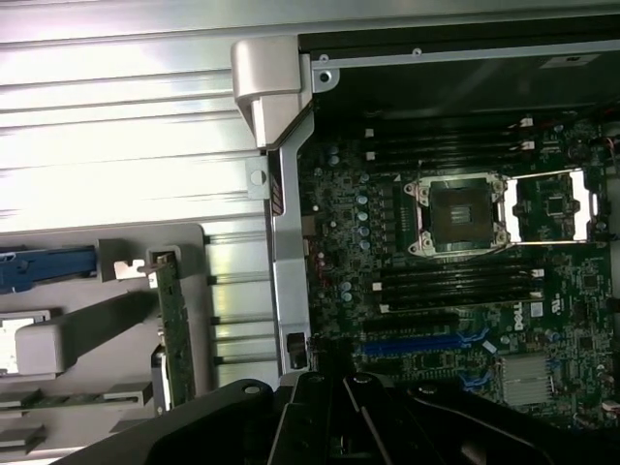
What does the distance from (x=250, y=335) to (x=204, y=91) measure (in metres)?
0.24

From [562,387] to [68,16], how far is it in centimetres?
59.2

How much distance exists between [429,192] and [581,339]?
20.3 centimetres

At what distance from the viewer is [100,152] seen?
0.37 meters

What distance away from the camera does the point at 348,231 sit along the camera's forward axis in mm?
351

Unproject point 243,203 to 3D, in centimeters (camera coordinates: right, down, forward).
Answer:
(-6.3, -3.2, 36.9)

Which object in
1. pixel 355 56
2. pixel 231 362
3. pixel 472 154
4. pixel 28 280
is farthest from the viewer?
pixel 231 362

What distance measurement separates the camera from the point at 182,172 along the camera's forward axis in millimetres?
368

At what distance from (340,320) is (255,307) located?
84 millimetres

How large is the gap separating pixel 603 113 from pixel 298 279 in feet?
1.13

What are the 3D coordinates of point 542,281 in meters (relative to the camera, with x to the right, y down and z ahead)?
(0.213, 0.040, 0.346)

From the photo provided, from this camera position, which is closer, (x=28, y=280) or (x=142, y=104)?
(x=28, y=280)

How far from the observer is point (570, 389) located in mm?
359

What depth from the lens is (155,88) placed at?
0.36 meters

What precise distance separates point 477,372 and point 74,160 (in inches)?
17.23

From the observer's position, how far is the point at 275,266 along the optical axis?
20.3cm

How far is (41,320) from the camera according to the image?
350 mm

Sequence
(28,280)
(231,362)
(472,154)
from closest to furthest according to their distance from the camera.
1. (28,280)
2. (472,154)
3. (231,362)

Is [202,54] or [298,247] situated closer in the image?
[298,247]

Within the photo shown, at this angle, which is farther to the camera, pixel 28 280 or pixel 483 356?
pixel 483 356

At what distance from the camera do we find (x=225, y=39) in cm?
36.3

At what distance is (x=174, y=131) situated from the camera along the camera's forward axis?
0.37m

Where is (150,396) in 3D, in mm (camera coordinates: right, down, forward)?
(-150, 151, 358)
